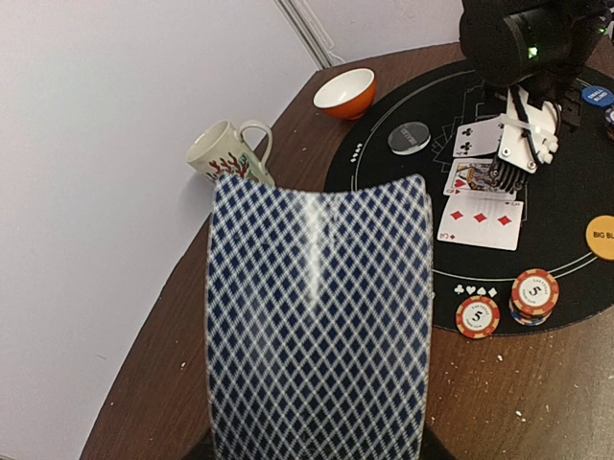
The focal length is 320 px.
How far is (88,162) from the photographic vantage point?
0.438 meters

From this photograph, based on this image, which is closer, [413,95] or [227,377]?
[227,377]

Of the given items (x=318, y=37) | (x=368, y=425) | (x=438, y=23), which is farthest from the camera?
(x=318, y=37)

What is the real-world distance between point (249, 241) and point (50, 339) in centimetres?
57.5

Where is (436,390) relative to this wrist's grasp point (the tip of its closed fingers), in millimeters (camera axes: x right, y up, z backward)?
(100, -75, -145)

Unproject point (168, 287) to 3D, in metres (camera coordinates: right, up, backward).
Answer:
(-0.273, -0.088, -0.548)

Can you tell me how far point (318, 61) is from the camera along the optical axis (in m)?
0.794

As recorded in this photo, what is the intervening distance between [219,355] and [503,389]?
24.3 centimetres

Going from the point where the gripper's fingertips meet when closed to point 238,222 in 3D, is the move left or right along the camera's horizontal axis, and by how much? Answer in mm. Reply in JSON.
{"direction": "left", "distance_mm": 20}

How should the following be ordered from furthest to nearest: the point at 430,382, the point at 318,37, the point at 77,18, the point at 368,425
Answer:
the point at 318,37 > the point at 77,18 > the point at 430,382 > the point at 368,425

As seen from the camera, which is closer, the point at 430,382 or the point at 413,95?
the point at 430,382

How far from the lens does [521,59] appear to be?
14.0cm

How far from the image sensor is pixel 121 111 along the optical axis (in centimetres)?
46.6

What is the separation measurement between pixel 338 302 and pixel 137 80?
23.66 inches

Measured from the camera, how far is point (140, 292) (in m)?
0.530

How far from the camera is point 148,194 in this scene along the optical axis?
526 millimetres

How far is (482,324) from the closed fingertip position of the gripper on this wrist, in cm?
20.8

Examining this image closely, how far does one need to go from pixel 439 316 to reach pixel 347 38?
737 millimetres

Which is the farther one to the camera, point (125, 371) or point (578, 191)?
point (125, 371)

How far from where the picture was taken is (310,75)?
78.3 centimetres

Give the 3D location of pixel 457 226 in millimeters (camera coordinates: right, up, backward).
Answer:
(145, 13, -312)

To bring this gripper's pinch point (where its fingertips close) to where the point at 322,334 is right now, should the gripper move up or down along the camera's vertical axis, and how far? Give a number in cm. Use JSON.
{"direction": "up", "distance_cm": 3.1}

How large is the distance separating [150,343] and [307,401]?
0.525m

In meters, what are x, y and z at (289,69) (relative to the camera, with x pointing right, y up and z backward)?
(-0.068, 0.424, -0.729)

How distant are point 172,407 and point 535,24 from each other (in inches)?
21.55

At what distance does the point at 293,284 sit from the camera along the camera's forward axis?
7.4cm

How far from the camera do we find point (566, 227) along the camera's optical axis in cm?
24.5
